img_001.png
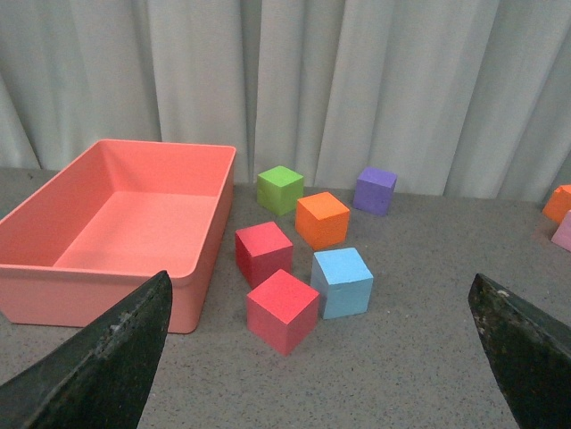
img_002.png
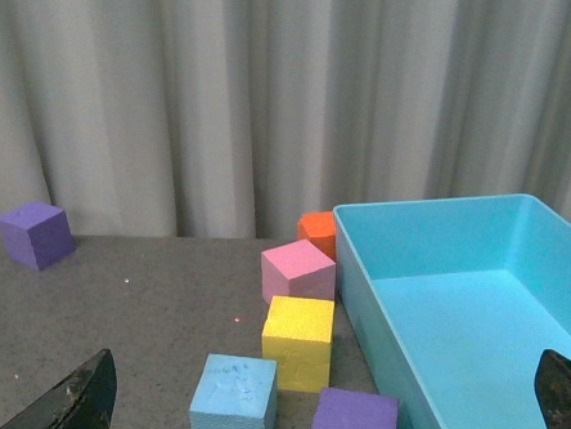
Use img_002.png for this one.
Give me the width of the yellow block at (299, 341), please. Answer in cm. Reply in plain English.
6.1 cm
